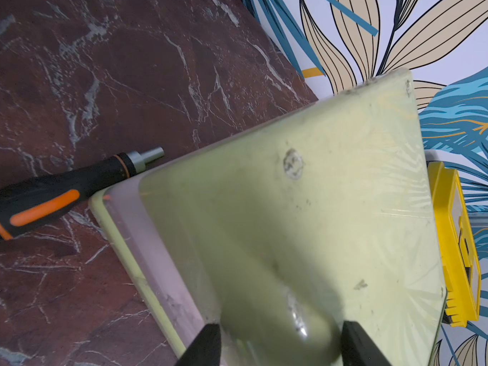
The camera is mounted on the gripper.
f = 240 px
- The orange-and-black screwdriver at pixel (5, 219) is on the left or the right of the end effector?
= left
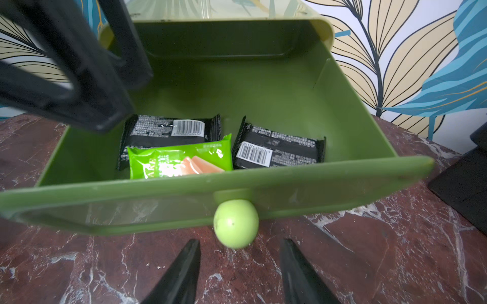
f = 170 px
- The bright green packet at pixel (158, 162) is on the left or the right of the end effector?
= left
